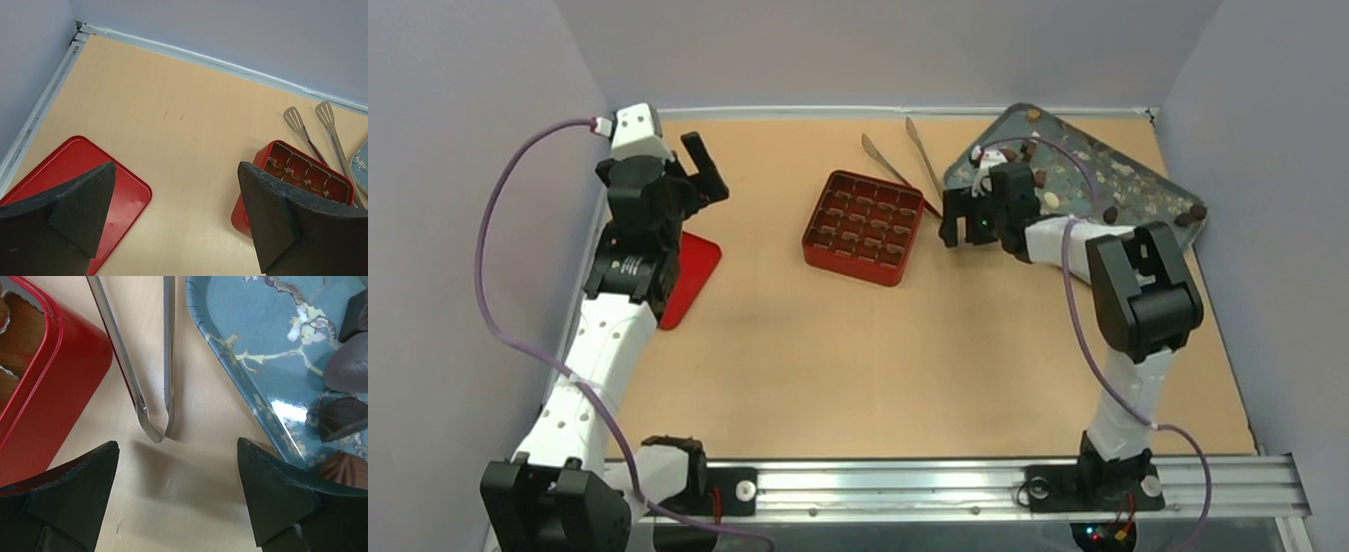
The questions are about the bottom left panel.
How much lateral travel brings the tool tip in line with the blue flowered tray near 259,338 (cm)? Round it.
5 cm to the right, roughly.
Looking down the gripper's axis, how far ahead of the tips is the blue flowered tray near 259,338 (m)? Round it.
0.05 m from the fingertips.
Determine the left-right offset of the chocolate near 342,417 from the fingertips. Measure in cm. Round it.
8 cm to the right, more or less.
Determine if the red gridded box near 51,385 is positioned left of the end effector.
yes
